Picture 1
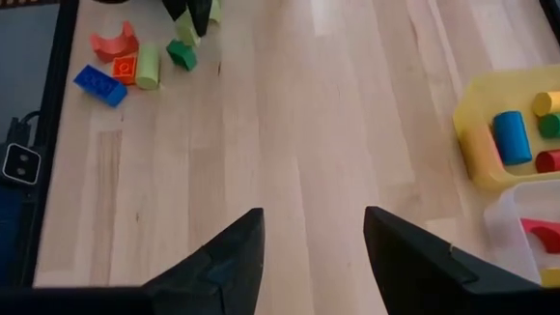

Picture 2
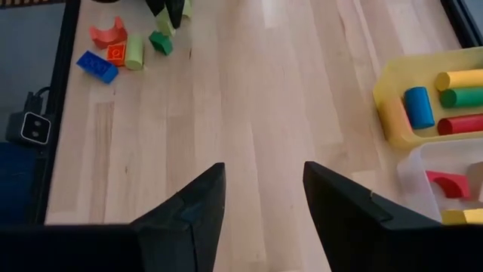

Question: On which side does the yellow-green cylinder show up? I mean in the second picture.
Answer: left

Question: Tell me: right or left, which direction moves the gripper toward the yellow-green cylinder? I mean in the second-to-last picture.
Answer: left

